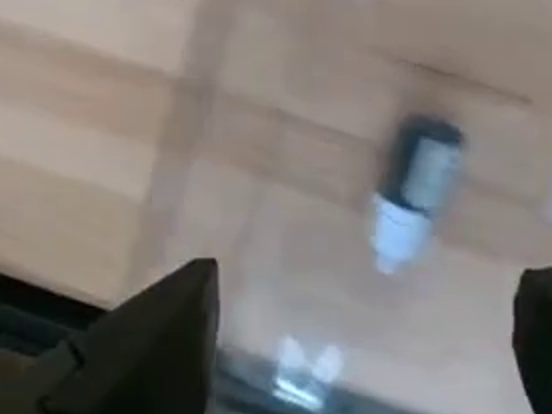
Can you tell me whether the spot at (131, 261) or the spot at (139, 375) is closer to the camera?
spot at (139, 375)

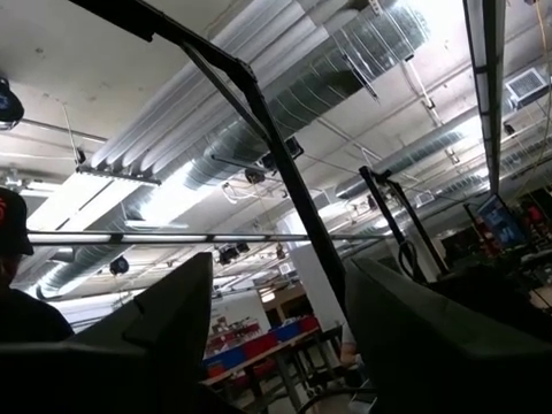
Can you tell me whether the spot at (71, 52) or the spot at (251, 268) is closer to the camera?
spot at (71, 52)

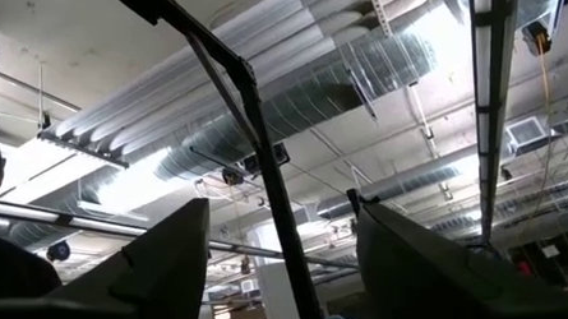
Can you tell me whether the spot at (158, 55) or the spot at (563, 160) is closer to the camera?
spot at (158, 55)

